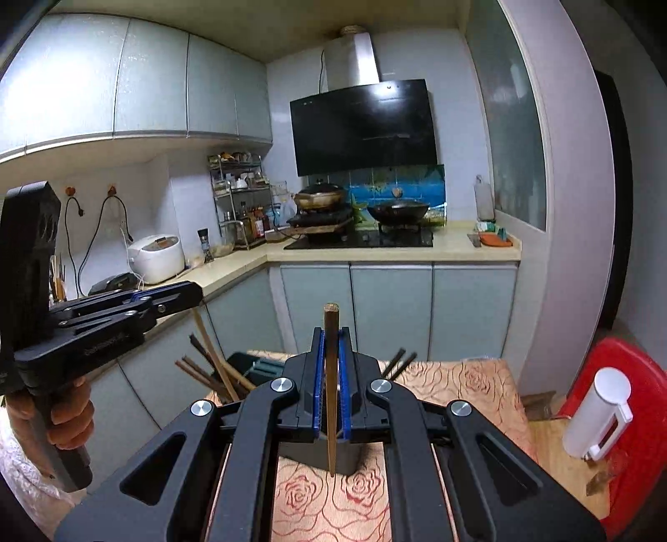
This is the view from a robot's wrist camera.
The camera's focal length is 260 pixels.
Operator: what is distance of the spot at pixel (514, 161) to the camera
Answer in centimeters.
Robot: 82.7
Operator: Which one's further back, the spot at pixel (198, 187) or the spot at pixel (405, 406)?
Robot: spot at pixel (198, 187)
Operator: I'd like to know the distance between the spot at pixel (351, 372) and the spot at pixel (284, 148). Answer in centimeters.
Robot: 181.0
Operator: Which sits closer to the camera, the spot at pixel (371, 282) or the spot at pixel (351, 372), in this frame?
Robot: spot at pixel (351, 372)
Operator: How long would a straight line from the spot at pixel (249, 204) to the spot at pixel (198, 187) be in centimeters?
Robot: 36.8
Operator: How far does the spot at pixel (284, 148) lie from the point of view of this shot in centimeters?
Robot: 161.7
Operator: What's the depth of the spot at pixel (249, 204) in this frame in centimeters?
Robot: 154.5
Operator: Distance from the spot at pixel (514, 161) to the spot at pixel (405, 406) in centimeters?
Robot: 120.2
